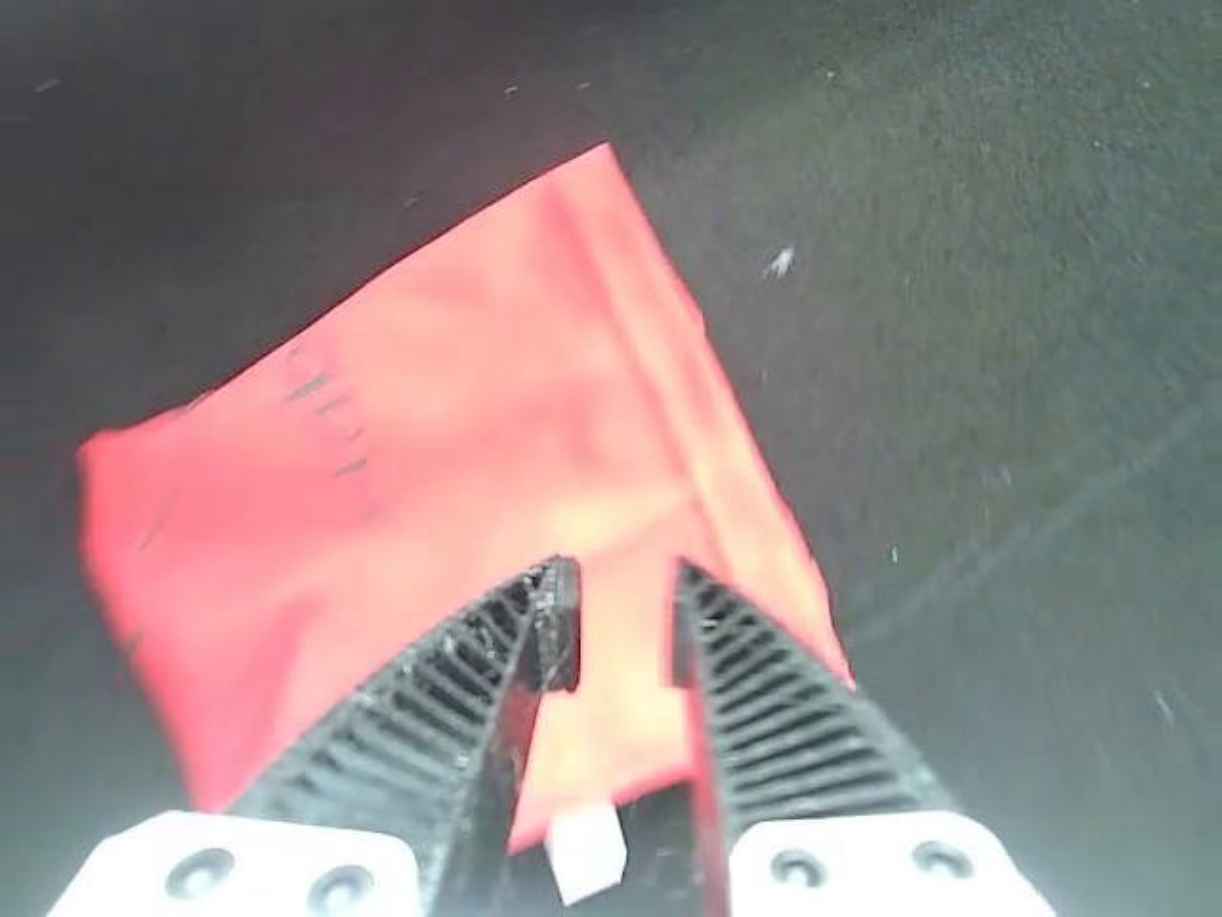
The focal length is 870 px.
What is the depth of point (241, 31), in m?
0.26
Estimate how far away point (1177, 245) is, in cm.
24.5
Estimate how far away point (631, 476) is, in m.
0.21
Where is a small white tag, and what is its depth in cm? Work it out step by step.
Pixel: (589, 851)
Endpoints: (551, 863), (624, 841)
Size in pixels = √((624 − 551)² + (863 − 841)²) = 76 px
Actual size ≈ 1.8 cm
Depth = focal length × actual size / size in pixels = 870 × 1.8 / 76 = 20.6 cm
